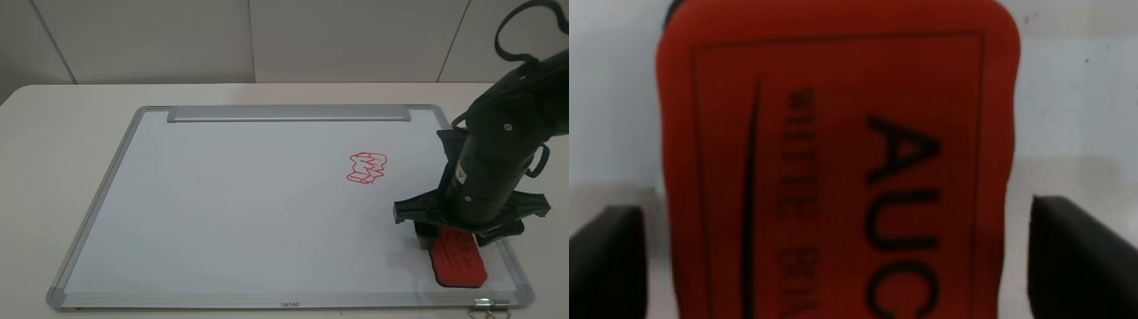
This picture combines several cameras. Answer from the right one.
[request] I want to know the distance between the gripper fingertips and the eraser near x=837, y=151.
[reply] The gap is 17 millimeters.
